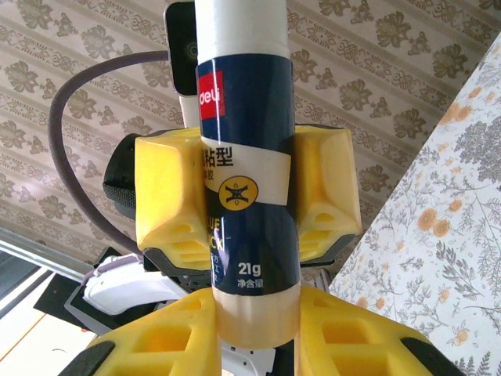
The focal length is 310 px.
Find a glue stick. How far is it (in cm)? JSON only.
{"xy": [244, 70], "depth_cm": 6.8}
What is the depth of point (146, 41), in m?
0.639
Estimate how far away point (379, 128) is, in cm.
67.6
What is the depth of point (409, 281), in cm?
47.8
